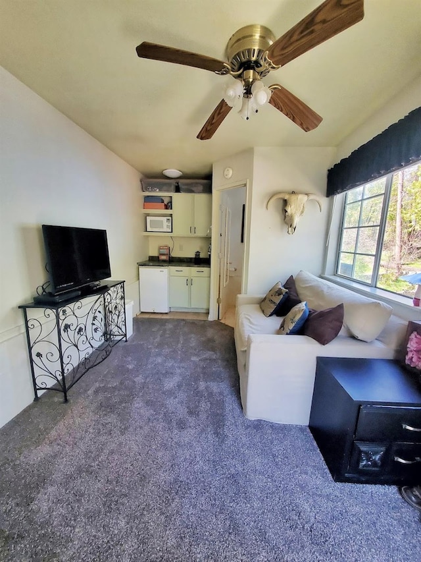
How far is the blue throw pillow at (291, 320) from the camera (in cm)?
178.1
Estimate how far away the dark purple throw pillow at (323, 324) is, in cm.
159.1
